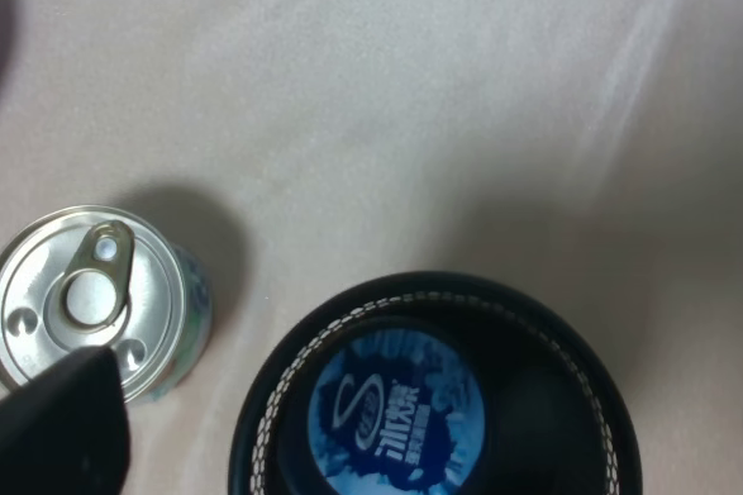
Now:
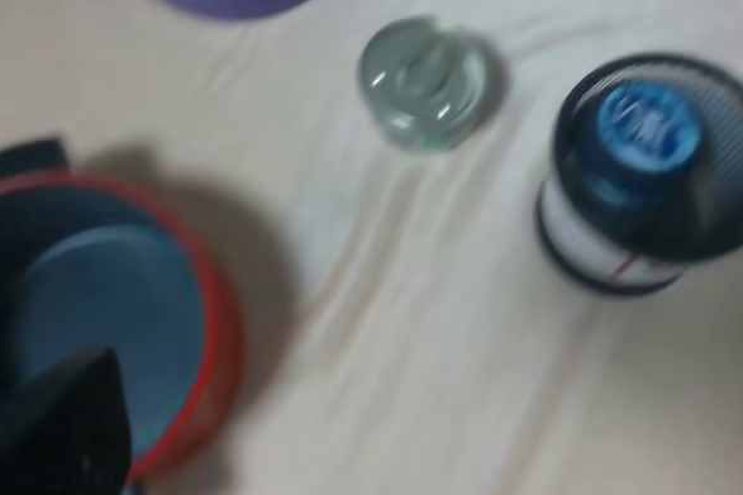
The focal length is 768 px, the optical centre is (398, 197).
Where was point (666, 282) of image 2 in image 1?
out of view
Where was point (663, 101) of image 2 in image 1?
[417, 359]
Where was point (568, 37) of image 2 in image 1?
[324, 158]
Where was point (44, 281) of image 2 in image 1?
out of view
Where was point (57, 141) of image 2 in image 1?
out of view
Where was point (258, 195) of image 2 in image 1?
out of view
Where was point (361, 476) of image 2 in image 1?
out of view
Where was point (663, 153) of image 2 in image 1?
[431, 472]
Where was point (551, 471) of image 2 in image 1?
out of view
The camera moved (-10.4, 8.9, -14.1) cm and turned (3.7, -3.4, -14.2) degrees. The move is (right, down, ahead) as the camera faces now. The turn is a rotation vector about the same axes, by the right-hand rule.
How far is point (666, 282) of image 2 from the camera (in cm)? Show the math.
In image 1: out of view, so can't triangulate
Estimated depth ≈ 36.9 cm
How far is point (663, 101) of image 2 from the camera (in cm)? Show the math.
In image 1: (417, 359)
Lens distortion: small
Corrected for the turn = (417, 359) rotated by (-3.7, 3.4, 14.2) degrees = (416, 417)
Parallax in y = 417 - 101 = 316 px
Pixels from centre = 417 - 197 = 220 px
Depth = (focal length × move down - pixels from centre × move ahead) / parallax = (768 × 8.9 - 220 × (-14.1)) / 316 = (6835.2 - (-3102)) / 316 = 9937.2 / 316 = 31.4 cm
